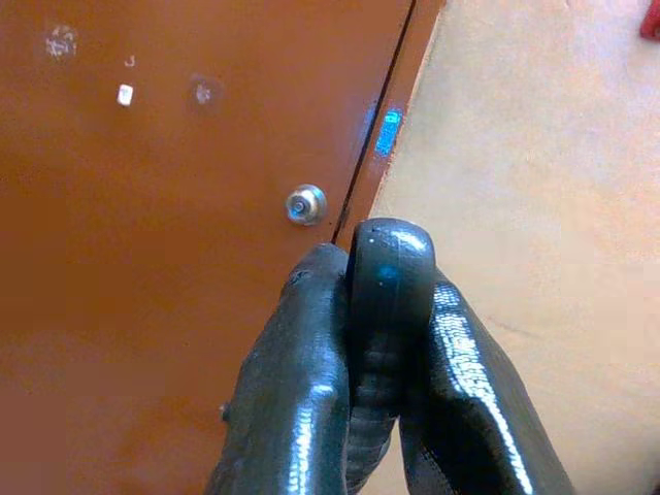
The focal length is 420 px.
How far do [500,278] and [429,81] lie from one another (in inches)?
11.65

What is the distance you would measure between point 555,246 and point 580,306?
9.4 centimetres

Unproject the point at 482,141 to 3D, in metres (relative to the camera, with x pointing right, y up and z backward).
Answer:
(0.206, 0.141, -0.576)

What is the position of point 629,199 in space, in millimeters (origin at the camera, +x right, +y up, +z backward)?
(393, 60, -554)

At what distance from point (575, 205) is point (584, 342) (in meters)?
0.198

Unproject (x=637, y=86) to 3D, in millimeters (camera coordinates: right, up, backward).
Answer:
(388, 201, -533)

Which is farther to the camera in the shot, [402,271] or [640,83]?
[640,83]

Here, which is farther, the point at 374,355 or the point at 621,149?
the point at 621,149

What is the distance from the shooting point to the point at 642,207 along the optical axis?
55.4 centimetres

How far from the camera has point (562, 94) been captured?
1.796 ft

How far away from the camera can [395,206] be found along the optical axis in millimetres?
613

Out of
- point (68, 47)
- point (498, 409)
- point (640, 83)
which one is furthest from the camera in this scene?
point (68, 47)

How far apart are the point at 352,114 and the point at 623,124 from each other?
1.153 ft

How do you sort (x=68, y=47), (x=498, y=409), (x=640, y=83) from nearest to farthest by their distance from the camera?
(x=498, y=409), (x=640, y=83), (x=68, y=47)

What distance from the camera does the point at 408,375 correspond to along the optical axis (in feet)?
0.229

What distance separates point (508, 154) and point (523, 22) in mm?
169

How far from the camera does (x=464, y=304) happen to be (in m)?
0.071

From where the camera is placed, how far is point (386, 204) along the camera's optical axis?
618mm

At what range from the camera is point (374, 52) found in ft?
1.844

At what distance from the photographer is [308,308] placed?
6.5 cm

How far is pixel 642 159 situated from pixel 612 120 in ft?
0.214

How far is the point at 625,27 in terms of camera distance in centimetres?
52.4

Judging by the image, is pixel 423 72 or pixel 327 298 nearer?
pixel 327 298
